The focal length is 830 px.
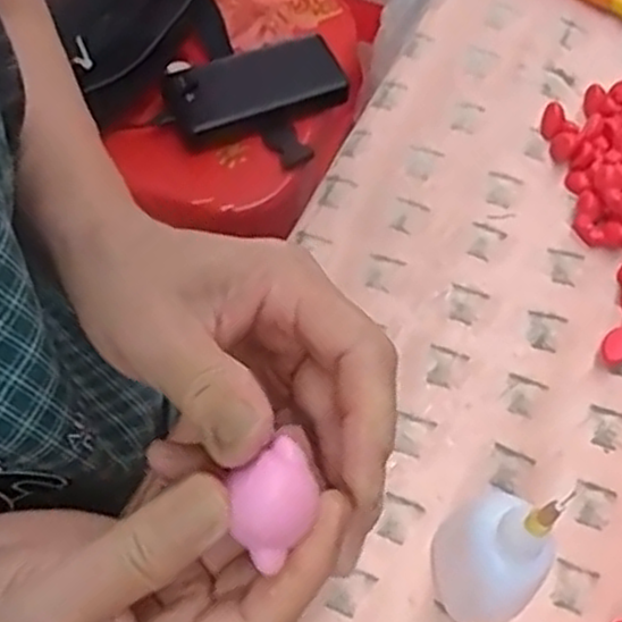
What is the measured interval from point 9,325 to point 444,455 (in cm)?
18.4

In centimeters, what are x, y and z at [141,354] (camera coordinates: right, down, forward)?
(-5.2, 1.4, 25.5)

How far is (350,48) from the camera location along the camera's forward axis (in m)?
0.852

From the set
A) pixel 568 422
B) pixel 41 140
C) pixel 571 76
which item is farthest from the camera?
pixel 571 76

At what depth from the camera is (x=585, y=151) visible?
419 millimetres

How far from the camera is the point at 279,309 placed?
260mm

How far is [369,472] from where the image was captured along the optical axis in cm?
23.5

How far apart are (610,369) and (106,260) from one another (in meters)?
0.230

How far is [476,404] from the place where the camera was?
361 millimetres

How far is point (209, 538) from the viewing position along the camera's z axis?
0.232m

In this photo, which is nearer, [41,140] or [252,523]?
[252,523]

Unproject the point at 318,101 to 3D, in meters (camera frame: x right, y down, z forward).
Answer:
(0.007, -0.185, 0.747)

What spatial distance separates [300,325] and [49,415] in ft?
0.308

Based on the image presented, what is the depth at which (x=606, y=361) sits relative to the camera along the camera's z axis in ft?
1.214

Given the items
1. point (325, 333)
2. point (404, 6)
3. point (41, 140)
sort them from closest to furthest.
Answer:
point (325, 333)
point (41, 140)
point (404, 6)

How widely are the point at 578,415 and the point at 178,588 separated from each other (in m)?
0.192

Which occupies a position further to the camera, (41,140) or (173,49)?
(173,49)

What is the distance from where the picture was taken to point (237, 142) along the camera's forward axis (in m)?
0.748

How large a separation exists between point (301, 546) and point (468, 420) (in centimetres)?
14.2

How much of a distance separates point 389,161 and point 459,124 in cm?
4.4

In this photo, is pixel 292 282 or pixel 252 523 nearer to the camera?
pixel 252 523

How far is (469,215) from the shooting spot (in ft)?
1.341

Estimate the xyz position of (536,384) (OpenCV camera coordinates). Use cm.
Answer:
(10.1, 3.3, 36.7)
